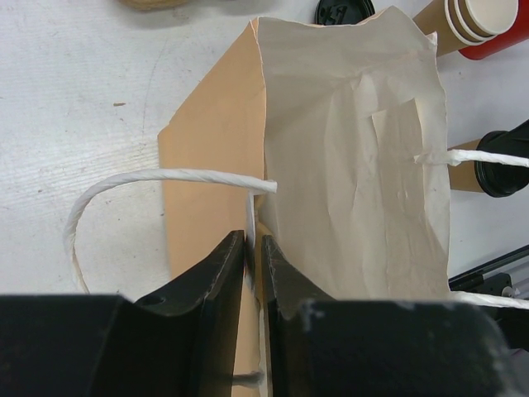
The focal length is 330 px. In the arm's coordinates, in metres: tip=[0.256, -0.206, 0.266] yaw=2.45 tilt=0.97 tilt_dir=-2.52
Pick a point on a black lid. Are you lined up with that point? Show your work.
Black lid: pixel (342, 16)
Spot straight below the gripper: (251, 239)
Offset right in the picture ≈ 0.198 m
Offset up in the picture ≈ 0.280 m
Picture right, in the arm's axes = (cos(yaw), sin(yaw)) = (cos(2.45), sin(2.45)) = (-0.770, 0.638)
Picture up, in the arm's axes = (-sin(yaw), cos(yaw)) = (-0.638, -0.770)
Move = offset right × picture right + offset up × picture up = 0.198 × (-0.770, 0.638) + 0.280 × (-0.638, -0.770) = (-0.331, -0.089) m
Goal = tip + move = (0.256, -0.206) + (-0.331, -0.089) = (-0.075, -0.295) m
Length of the move = √((-0.331)² + (-0.089)²) = 0.343 m
Lined up (within 0.02 m)? 0.343 ≥ 0.02, so no
